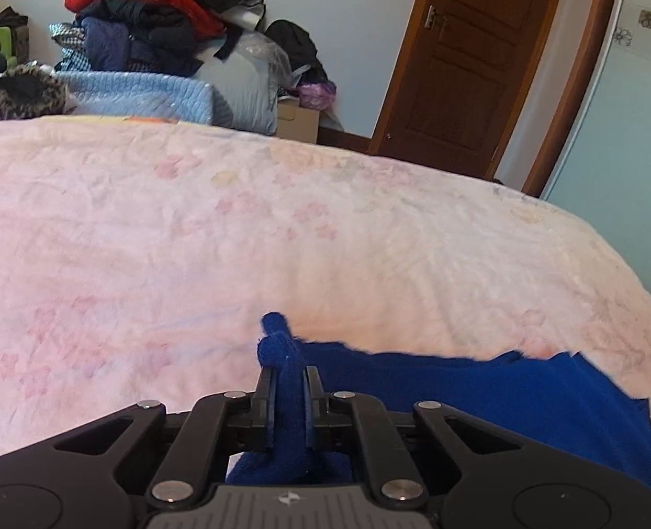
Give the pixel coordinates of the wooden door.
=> column 466, row 44
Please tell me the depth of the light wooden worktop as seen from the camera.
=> I don't see any light wooden worktop in this image.
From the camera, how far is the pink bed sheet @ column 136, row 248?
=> 1.0 feet
